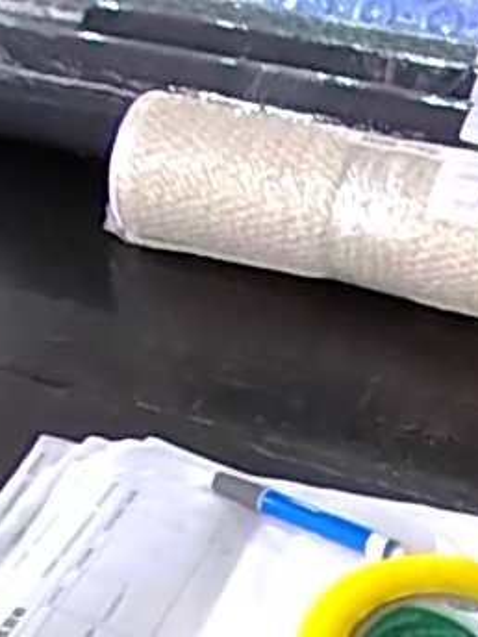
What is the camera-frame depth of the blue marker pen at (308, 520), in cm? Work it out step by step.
Edges: (212, 478), (396, 554)
Physical size across the line of sight: about 10.2 cm
Size in the image = sqrt((396 - 212)^2 + (554 - 478)^2) = 199 px
Focal length: about 1080 px
Depth = focal length * physical size / size in the image = 1080 * 10.2 / 199 = 55.4 cm
